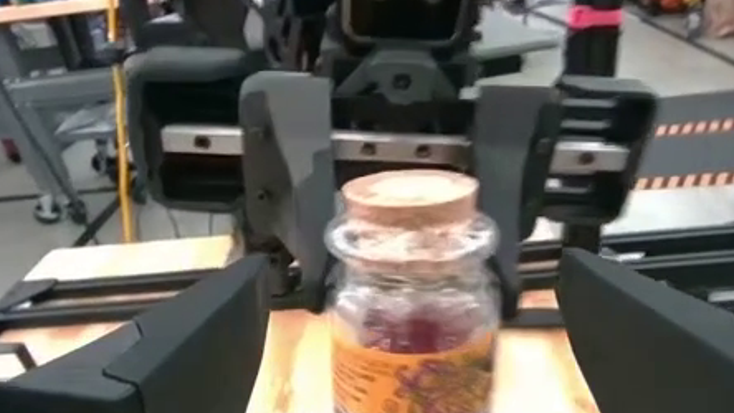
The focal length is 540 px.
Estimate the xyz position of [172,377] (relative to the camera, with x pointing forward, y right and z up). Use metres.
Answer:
(0.067, -0.024, -0.021)

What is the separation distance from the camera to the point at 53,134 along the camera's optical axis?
8.119 ft

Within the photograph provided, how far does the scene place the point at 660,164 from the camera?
2.391 meters

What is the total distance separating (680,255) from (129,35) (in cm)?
93.4

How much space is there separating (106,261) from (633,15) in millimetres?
5316

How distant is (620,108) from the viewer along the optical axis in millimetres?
195

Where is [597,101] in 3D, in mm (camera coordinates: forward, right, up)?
(195, 85, 39)

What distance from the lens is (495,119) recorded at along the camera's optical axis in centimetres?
17.1

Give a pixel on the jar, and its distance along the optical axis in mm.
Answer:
[405,324], 111 mm

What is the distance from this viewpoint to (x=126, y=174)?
1133mm

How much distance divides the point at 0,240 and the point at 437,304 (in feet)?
9.917

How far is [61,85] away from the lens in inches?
89.37

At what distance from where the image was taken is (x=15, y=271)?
2.299 m

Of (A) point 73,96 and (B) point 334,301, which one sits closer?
(B) point 334,301

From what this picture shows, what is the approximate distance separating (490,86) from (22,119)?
271.5 centimetres

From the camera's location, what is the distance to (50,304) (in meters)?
0.702

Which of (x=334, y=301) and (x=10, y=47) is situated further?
(x=10, y=47)

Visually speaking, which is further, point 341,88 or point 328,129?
point 341,88
